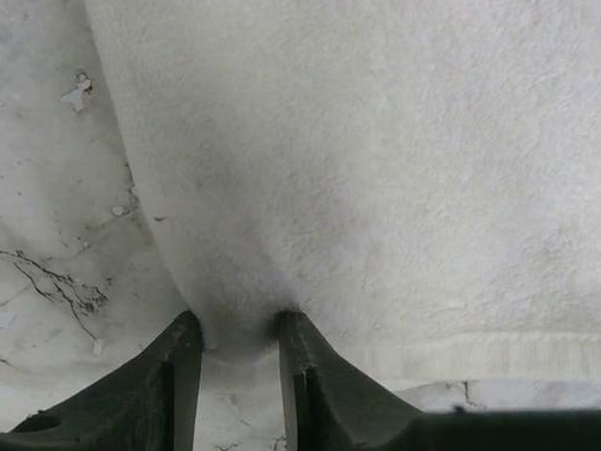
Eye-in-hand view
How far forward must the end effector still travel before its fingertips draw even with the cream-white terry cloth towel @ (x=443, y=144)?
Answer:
23mm
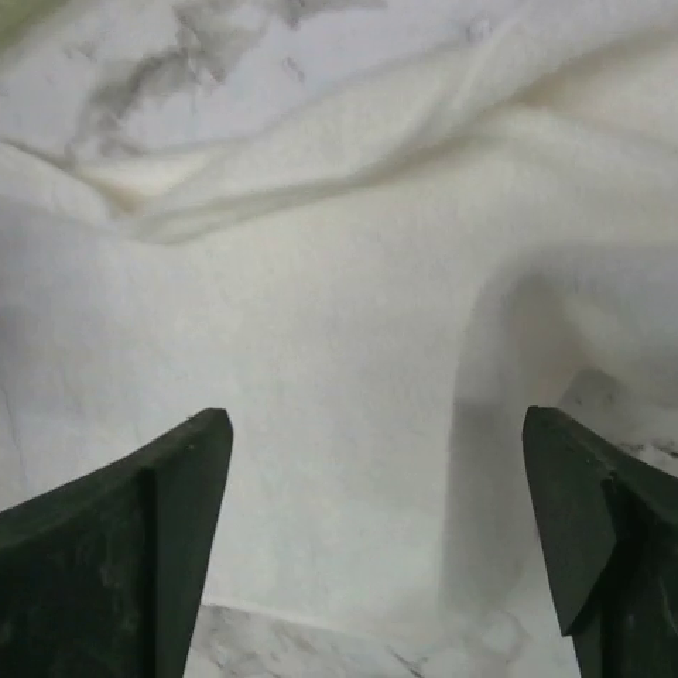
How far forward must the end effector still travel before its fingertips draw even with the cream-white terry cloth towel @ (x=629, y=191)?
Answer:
85mm
